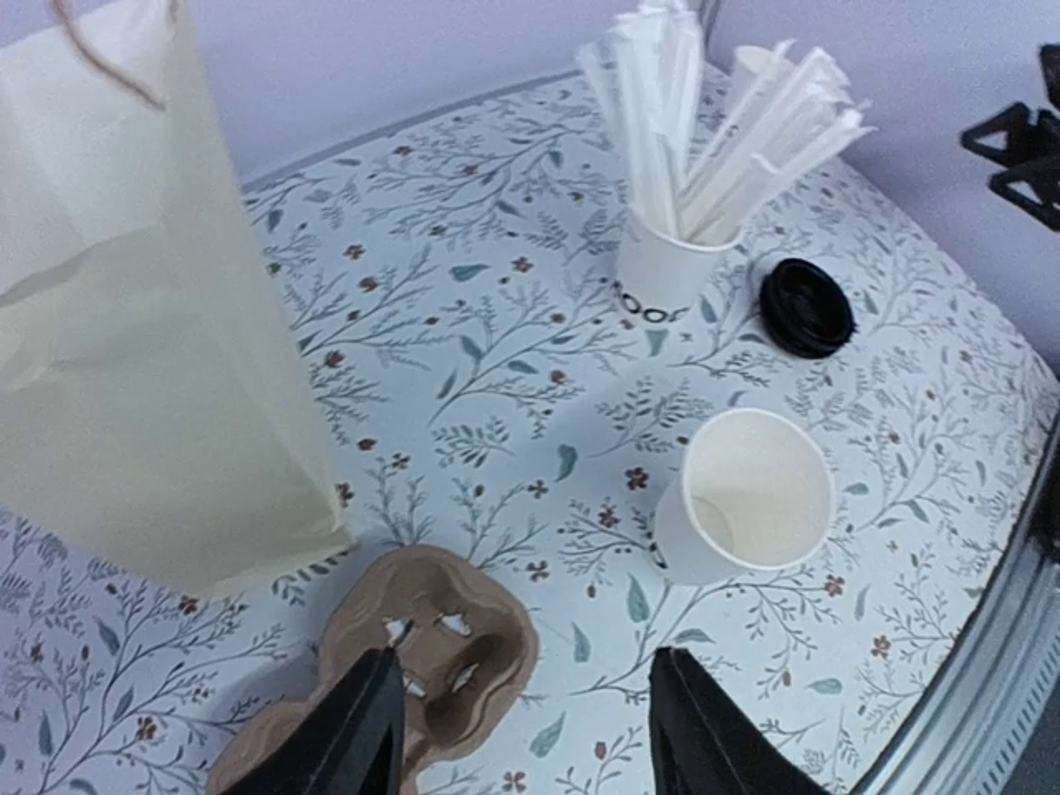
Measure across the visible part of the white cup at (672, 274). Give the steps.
True size ≈ 6.5 cm
Endpoints: (617, 262), (706, 282)
Size in the image = sqrt((706 - 617)^2 + (282 - 262)^2) = 91 px
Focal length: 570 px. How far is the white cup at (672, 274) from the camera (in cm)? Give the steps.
Distance = focal length * true size / size in the image = 570 * 6.5 / 91 = 40.7 cm
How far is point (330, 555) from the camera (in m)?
0.33
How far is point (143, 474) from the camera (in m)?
0.17
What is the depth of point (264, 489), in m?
0.22
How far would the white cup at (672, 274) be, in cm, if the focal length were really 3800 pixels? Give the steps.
Distance = focal length * true size / size in the image = 3800 * 6.5 / 91 = 271.4 cm
